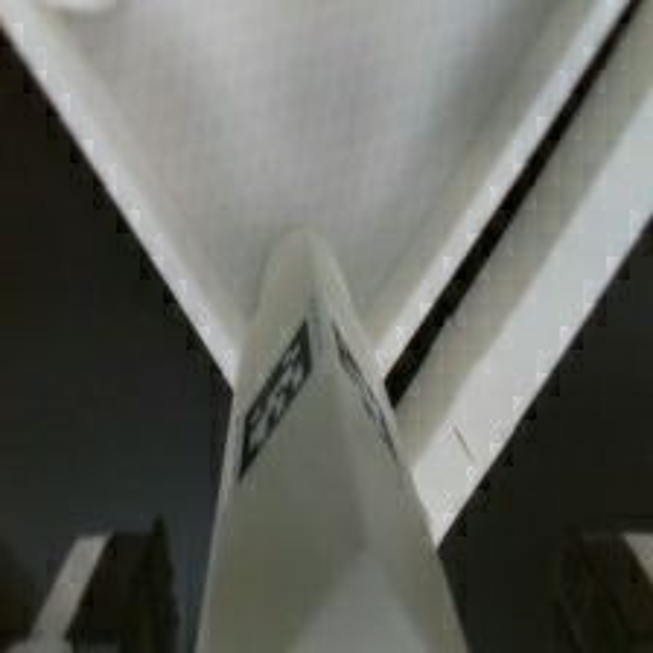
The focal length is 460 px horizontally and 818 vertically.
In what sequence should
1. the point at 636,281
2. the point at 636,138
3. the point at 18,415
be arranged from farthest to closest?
the point at 636,281, the point at 18,415, the point at 636,138

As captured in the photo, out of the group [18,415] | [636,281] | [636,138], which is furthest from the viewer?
[636,281]

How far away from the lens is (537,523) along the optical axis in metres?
0.210

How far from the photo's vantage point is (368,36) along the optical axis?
0.167 meters

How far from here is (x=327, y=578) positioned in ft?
0.171

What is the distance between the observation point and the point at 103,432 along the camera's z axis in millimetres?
181

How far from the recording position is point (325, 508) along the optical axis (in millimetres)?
60

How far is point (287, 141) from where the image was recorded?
16.9 cm

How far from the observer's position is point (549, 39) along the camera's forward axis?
165 millimetres

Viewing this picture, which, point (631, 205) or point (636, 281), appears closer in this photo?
point (631, 205)

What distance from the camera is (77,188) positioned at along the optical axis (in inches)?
6.49

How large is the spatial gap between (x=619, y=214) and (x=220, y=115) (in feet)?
0.458

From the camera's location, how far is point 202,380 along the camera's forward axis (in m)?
0.182

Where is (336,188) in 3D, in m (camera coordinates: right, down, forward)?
(0.002, -0.028, 0.174)

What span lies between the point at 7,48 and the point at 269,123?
0.290ft

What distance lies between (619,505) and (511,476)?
0.177 feet

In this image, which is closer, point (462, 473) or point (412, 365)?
point (462, 473)

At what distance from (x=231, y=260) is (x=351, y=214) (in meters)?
0.047

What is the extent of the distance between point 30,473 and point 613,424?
24.4 centimetres

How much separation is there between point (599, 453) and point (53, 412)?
0.750 ft

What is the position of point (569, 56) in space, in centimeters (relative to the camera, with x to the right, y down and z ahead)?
(7.9, -4.9, 15.4)

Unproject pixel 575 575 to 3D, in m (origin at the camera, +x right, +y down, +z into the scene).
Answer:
(0.042, 0.025, 0.080)

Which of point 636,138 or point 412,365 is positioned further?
point 412,365
